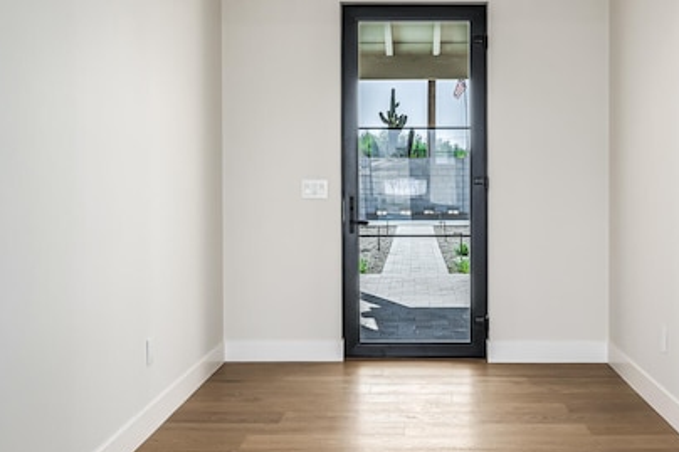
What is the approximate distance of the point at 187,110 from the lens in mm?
4181

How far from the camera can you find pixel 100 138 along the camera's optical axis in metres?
3.03

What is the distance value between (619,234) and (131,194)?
2.72m

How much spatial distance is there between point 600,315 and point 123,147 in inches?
120

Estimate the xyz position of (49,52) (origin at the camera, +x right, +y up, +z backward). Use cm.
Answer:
(-92, 56, -262)

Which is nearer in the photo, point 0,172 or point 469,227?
point 0,172

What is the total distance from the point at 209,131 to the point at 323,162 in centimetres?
73

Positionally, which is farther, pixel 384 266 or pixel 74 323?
pixel 384 266

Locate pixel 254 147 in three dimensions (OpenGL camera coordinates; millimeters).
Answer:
(-518, 489, -4952)

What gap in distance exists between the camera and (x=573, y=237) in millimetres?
4801

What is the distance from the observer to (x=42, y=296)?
8.51 feet

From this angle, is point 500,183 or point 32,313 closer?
point 32,313

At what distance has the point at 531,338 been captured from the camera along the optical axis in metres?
4.88

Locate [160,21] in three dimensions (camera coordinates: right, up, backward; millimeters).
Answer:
(-822, 949, -3718)

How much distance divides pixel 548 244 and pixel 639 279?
0.82m

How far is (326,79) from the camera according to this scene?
16.0ft

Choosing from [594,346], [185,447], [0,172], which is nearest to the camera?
[0,172]

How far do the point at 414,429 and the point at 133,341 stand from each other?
1.27 m

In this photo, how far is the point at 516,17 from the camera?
15.7 feet

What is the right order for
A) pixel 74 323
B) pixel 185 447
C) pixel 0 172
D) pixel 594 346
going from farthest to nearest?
pixel 594 346, pixel 185 447, pixel 74 323, pixel 0 172

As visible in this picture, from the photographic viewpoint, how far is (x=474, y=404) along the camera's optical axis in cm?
397

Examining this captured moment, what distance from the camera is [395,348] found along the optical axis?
4997 millimetres

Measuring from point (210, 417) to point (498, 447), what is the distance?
4.55 ft
